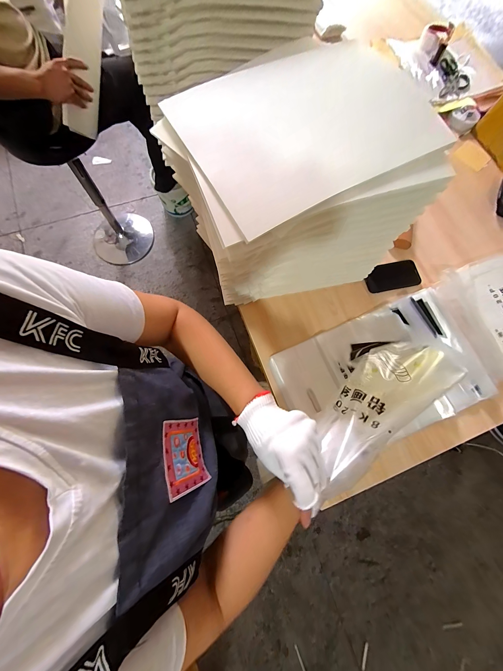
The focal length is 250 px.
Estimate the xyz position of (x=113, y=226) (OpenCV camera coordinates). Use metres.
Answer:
(-0.888, -0.699, 1.609)

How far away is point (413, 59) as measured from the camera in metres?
0.937

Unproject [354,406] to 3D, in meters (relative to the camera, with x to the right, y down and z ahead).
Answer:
(0.158, 0.109, 0.384)

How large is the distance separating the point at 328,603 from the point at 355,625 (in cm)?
16.1

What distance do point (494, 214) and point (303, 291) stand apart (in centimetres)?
67.9

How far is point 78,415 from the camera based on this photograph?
0.653ft

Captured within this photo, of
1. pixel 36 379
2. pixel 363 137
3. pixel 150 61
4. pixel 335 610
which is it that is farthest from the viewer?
pixel 335 610

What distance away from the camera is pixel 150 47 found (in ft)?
1.673

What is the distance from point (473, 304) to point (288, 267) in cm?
54.0

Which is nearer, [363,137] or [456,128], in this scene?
[363,137]

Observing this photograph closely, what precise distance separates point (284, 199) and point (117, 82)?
1110 millimetres

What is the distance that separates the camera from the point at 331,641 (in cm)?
123.4

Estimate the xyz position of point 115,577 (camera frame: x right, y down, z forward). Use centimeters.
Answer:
(-10.6, 18.7, 19.4)

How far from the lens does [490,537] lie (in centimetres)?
138.0

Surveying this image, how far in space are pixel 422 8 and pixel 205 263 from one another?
4.885 feet

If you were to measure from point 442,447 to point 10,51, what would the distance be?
1.545 m

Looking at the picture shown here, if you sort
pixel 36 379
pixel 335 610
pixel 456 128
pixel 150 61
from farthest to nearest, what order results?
pixel 335 610 → pixel 456 128 → pixel 150 61 → pixel 36 379

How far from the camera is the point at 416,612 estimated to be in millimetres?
1287

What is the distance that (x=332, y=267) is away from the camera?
56.3 centimetres

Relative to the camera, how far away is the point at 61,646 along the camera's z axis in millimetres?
155

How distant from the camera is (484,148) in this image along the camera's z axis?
2.805 ft

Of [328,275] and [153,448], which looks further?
[328,275]

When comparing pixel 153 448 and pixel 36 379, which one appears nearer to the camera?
pixel 36 379
